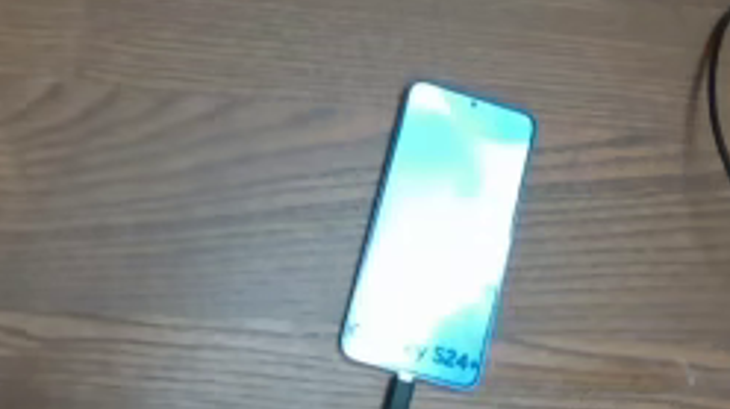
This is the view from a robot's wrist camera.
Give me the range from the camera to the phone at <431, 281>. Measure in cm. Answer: Somewhere near 50.8 cm.
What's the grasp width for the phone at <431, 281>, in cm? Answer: That'd be about 7.5 cm.
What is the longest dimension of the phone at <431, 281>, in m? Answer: Around 0.159 m long.
